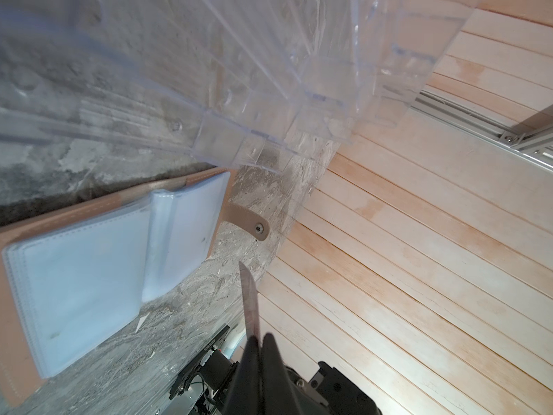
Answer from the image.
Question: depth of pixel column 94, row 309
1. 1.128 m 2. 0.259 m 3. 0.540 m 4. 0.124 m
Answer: 4. 0.124 m

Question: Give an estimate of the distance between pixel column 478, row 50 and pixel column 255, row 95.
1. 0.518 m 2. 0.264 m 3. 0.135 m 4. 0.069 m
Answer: 1. 0.518 m

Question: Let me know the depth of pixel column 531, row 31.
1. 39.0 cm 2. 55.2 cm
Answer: 1. 39.0 cm

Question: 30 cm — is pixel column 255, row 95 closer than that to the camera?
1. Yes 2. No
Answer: 1. Yes

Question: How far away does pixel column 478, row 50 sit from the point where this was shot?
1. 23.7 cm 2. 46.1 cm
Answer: 2. 46.1 cm

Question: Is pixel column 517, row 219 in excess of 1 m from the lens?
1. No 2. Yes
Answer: 1. No

